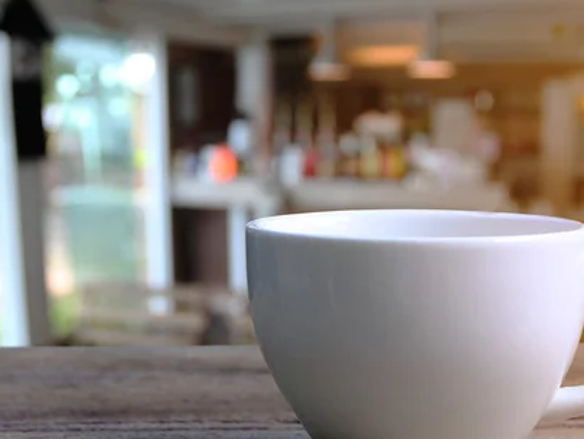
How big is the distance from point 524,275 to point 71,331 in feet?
11.7

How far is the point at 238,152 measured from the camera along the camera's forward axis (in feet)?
14.7

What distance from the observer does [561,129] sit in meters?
4.83

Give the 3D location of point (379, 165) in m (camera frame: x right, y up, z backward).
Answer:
(0.46, 0.28, -4.12)

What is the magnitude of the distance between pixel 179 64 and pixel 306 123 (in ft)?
4.02

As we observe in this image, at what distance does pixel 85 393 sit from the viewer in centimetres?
45

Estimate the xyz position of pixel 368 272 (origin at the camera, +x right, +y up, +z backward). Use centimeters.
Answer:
(3, -2, -28)

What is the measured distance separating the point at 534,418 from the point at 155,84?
419 cm

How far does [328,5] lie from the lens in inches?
164

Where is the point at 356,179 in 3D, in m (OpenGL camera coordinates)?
(0.32, 0.19, -3.85)

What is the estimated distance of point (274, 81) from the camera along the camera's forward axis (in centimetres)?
522

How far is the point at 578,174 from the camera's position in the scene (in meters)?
4.75

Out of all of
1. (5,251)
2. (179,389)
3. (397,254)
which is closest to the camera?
(397,254)

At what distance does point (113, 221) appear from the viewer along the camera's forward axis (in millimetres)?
4227

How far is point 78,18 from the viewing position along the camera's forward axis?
3.55m

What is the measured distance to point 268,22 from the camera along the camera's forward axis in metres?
4.80

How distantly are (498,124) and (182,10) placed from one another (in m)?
2.46

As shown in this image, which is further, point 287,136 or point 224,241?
point 287,136

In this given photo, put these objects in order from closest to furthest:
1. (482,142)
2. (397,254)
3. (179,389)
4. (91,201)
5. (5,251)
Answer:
(397,254), (179,389), (5,251), (91,201), (482,142)

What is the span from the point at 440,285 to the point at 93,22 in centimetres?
365

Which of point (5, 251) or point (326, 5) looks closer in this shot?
point (5, 251)

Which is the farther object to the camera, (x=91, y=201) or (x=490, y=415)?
(x=91, y=201)

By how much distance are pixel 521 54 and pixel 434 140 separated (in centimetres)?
86
